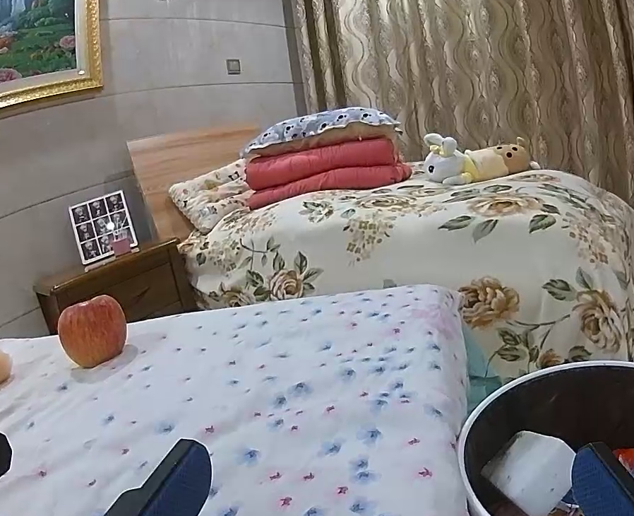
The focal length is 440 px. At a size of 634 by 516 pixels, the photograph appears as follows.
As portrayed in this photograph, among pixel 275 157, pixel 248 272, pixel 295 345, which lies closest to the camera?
pixel 295 345

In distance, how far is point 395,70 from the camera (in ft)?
6.978

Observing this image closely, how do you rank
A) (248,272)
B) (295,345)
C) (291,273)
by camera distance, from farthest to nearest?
(248,272)
(291,273)
(295,345)

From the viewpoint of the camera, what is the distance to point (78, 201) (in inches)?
64.12

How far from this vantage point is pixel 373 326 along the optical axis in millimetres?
407

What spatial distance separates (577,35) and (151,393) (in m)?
2.011

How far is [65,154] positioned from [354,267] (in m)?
1.334

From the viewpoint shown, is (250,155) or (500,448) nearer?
(500,448)

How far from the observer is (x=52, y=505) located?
228mm

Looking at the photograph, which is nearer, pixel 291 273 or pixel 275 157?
pixel 291 273

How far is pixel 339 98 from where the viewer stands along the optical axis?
238.7cm

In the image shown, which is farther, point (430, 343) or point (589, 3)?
point (589, 3)

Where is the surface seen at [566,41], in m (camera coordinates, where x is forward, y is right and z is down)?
(1.565, 1.064, -1.037)

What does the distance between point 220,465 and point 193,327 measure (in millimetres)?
298

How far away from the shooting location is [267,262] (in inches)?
53.56

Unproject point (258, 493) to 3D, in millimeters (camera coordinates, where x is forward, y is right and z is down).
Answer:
(218, -37, 129)

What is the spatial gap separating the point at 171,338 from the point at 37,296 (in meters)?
1.352

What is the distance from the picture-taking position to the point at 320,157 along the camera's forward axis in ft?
5.031

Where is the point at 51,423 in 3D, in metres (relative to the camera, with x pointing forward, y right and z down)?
(0.347, -0.268, 0.147)

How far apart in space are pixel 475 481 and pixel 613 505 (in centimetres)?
18.3

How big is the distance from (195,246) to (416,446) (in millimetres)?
1459

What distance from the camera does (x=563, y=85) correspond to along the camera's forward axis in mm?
1639

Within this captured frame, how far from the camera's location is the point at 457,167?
1.356 meters
